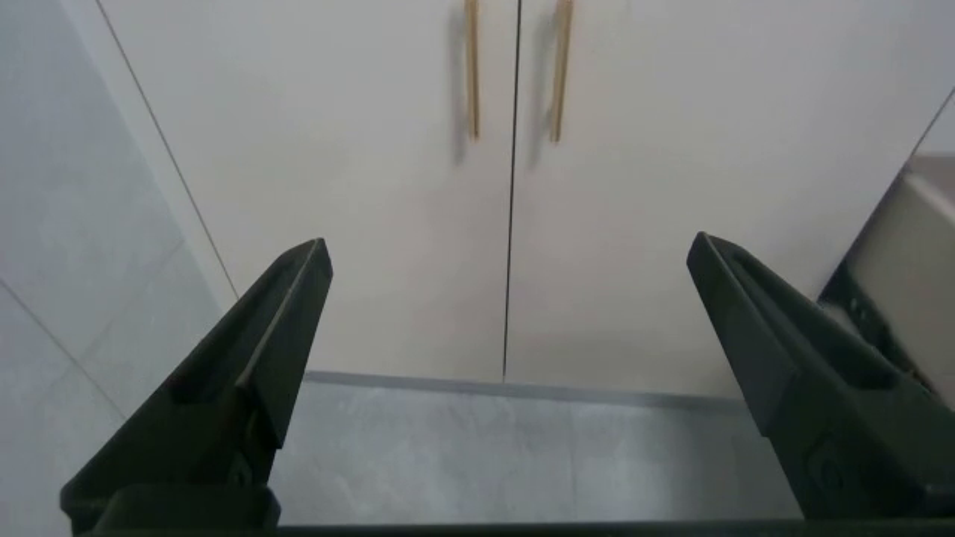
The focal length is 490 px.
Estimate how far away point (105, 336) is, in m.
0.512
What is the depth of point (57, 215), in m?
0.447
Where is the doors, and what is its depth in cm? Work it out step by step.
Pixel: (673, 178)
Edge pixels: (516, 184), (876, 201)
Size in pixels = √((876 - 516)² + (201 - 184)²) = 360 px
True size ≈ 36.4 cm
Distance = focal length × true size / size in pixels = 490 × 36.4 / 360 = 49.5 cm
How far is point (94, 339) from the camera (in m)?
0.501
